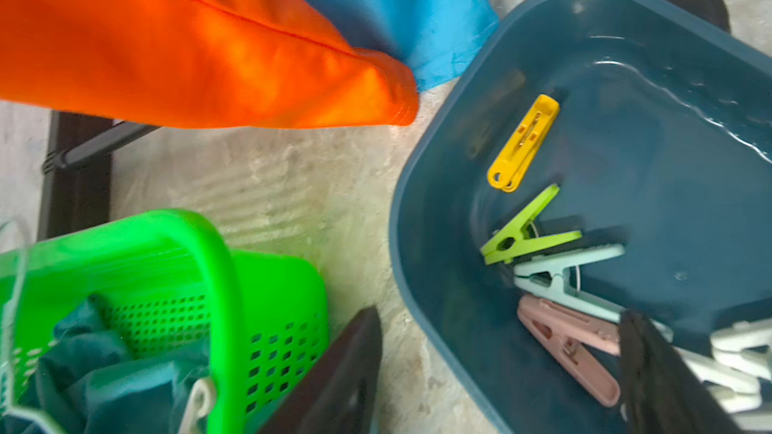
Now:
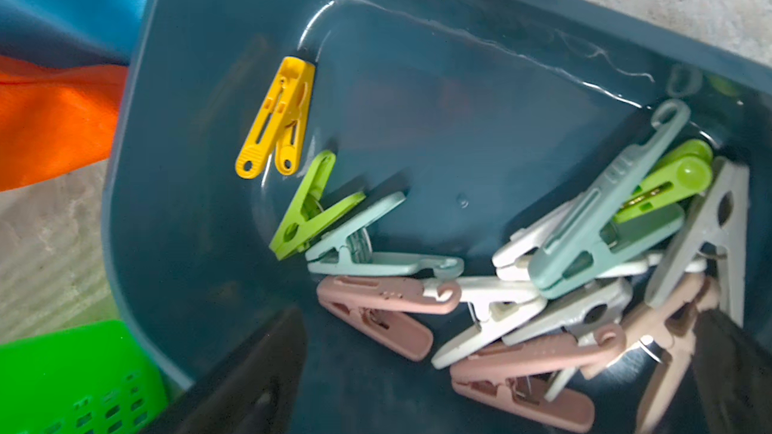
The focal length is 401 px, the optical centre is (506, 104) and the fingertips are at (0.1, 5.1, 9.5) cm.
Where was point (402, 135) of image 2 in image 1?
[630, 193]
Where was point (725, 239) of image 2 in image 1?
out of view
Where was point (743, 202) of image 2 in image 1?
out of view
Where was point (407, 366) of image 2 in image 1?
[594, 407]
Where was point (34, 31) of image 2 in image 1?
[360, 16]
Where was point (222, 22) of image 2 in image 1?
[520, 57]
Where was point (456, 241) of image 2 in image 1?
[664, 308]
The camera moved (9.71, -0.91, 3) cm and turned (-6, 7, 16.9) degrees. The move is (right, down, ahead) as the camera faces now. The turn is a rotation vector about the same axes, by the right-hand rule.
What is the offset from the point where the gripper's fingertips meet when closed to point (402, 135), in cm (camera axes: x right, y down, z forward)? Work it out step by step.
In image 1: (630, 193)
Lens distortion: small
With the camera's turn undone = (630, 193) rotated by (6, -7, -16.9) degrees = (591, 117)
Parallax in x = 591 − 402 = 189 px
Pixels from centre = 591 − 506 = 85 px
Depth = (focal length × move right − pixels from centre × move ahead) / parallax = (401 × 9.71 − 85 × 3) / 189 = (3893.71 − 255) / 189 = 3638.71 / 189 = 19.3 cm
Right of the camera = (x − centre x) × depth / focal length = (402 − 506) × 19.3 / 401 = -5.0 cm
Down from the camera = (y − centre y) × depth / focal length = (135 − 104) × 19.3 / 401 = 1.5 cm
From the fingertips = (right, down, depth) − fingertips = (-5.0, 1.5, 19.3) − (0.1, 5.1, 9.5) = (-5.1, -3.6, 9.8) cm
Between the fingers? no
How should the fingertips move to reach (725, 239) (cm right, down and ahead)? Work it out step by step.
In image 1: out of view, so can't triangulate
Depth by eye ≈ 14.0 cm
Right of the camera ≈ 7.7 cm
Down from the camera ≈ 4.4 cm
From the fingertips = (right, down, depth) − fingertips = (7.7, 4.4, 14.0) − (0.1, 5.1, 9.5) = (7.6, -0.7, 4.5) cm
Between the fingers? no
